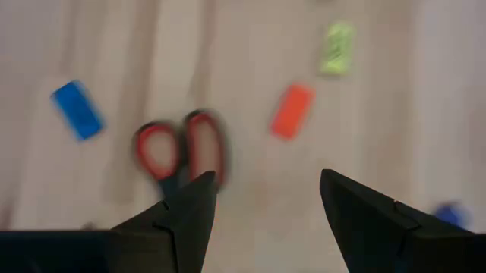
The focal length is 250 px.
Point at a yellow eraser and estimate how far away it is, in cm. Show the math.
Position in the image: (336, 52)
Opposite edges: (325, 46), (350, 50)
Span in pixels = √((350 - 325)² + (50 - 46)²) = 25 px
True span ≈ 2.3 cm
Depth = focal length × true span / span in pixels = 250 × 2.3 / 25 = 23.0 cm
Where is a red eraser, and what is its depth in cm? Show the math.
Position in the image: (292, 112)
Opposite edges: (281, 136), (304, 86)
Span in pixels = √((304 - 281)² + (136 - 86)²) = 55 px
True span ≈ 4.8 cm
Depth = focal length × true span / span in pixels = 250 × 4.8 / 55 = 21.8 cm
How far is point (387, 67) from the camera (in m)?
0.218
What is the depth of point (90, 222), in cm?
19.5
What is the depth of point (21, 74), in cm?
20.3
